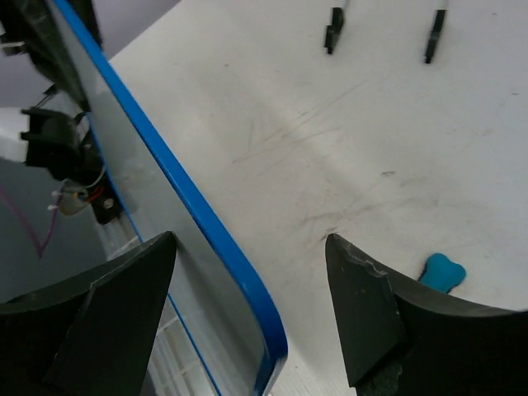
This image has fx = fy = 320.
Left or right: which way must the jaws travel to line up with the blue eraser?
Looks like right.
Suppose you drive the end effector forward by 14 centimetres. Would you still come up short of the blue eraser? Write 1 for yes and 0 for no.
0
